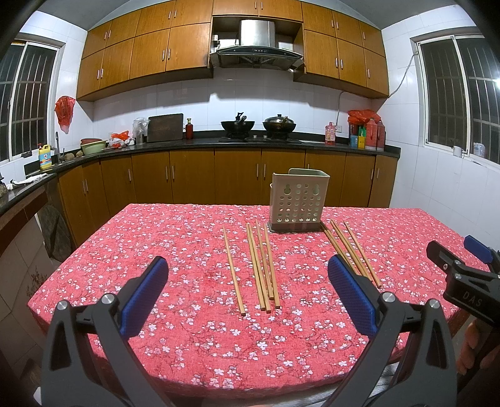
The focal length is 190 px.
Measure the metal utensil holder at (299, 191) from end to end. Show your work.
Physical size ≈ 15.4 cm
Endpoints: (297, 231), (300, 168)
Size in pixels = √((300 − 297)² + (231 − 168)²) = 63 px
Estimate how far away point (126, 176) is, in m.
1.46
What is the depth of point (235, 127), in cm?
158.6
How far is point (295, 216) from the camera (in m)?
0.45
